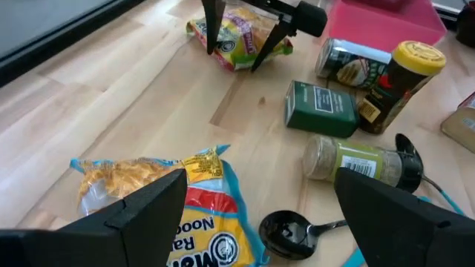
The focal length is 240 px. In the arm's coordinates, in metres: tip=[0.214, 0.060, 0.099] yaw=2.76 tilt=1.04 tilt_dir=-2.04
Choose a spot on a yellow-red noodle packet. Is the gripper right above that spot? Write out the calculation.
Yellow-red noodle packet: pixel (209, 216)
Where the gripper would land: (237, 235)
Error right in the picture ≈ -0.022 m
Error up in the picture ≈ 0.009 m
Picture right, in the arm's axes = (cos(yaw), sin(yaw)) = (cos(2.76), sin(2.76)) = (-0.928, 0.372)
Picture up, in the arm's axes = (-sin(yaw), cos(yaw)) = (-0.372, -0.928)
Move = error right · picture right + error up · picture up = -0.022 · (-0.928, 0.372) + 0.009 · (-0.372, -0.928) = (0.017, -0.017) m
New position = tip + move = (0.214, 0.060) + (0.017, -0.017) = (0.231, 0.043) m
Length of the move = √(0.017² + (-0.017)²) = 0.024 m
Lined up (within 0.02 m)? 0.024 ≥ 0.02, so no
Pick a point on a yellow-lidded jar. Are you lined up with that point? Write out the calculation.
Yellow-lidded jar: pixel (401, 81)
Where the gripper would land: (237, 235)
Error right in the picture ≈ 0.167 m
Error up in the picture ≈ 0.147 m
Picture right, in the arm's axes = (cos(yaw), sin(yaw)) = (cos(2.76), sin(2.76)) = (-0.928, 0.372)
Picture up, in the arm's axes = (-sin(yaw), cos(yaw)) = (-0.372, -0.928)
Move = error right · picture right + error up · picture up = 0.167 · (-0.928, 0.372) + 0.147 · (-0.372, -0.928) = (-0.210, -0.074) m
New position = tip + move = (0.214, 0.060) + (-0.210, -0.074) = (0.004, -0.014) m
Length of the move = √((-0.210)² + (-0.074)²) = 0.223 m
Lined up (within 0.02 m)? 0.223 ≥ 0.02, so no
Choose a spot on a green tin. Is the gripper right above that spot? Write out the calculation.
Green tin: pixel (320, 110)
Where the gripper would land: (237, 235)
Error right in the picture ≈ 0.095 m
Error up in the picture ≈ 0.144 m
Picture right, in the arm's axes = (cos(yaw), sin(yaw)) = (cos(2.76), sin(2.76)) = (-0.928, 0.372)
Picture up, in the arm's axes = (-sin(yaw), cos(yaw)) = (-0.372, -0.928)
Move = error right · picture right + error up · picture up = 0.095 · (-0.928, 0.372) + 0.144 · (-0.372, -0.928) = (-0.142, -0.098) m
New position = tip + move = (0.214, 0.060) + (-0.142, -0.098) = (0.072, -0.038) m
Length of the move = √((-0.142)² + (-0.098)²) = 0.173 m
Lined up (within 0.02 m)? 0.173 ≥ 0.02, so no
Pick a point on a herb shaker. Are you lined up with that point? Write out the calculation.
Herb shaker: pixel (356, 163)
Where the gripper would land: (237, 235)
Error right in the picture ≈ 0.110 m
Error up in the picture ≈ 0.067 m
Picture right, in the arm's axes = (cos(yaw), sin(yaw)) = (cos(2.76), sin(2.76)) = (-0.928, 0.372)
Picture up, in the arm's axes = (-sin(yaw), cos(yaw)) = (-0.372, -0.928)
Move = error right · picture right + error up · picture up = 0.110 · (-0.928, 0.372) + 0.067 · (-0.372, -0.928) = (-0.127, -0.021) m
New position = tip + move = (0.214, 0.060) + (-0.127, -0.021) = (0.087, 0.039) m
Length of the move = √((-0.127)² + (-0.021)²) = 0.129 m
Lined up (within 0.02 m)? 0.129 ≥ 0.02, so no
